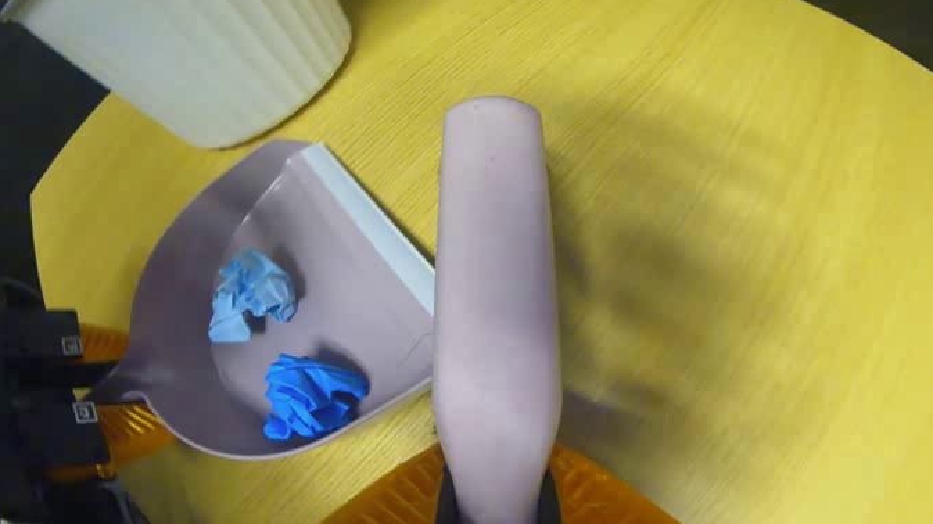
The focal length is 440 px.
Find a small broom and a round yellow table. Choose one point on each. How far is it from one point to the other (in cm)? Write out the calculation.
Small broom: pixel (496, 297), depth ≈ 11.6 cm
Round yellow table: pixel (777, 255), depth ≈ 20.1 cm
Offset across the image ≈ 15.3 cm
Depth offset = 20.1 - 11.6 = 8.5 cm
Distance = √(offset across the image² + depth offset²) = √(15.3² + 8.5²) = 17.5 cm
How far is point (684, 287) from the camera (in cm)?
20.6
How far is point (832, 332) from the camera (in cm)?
18.5
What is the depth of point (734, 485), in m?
0.174
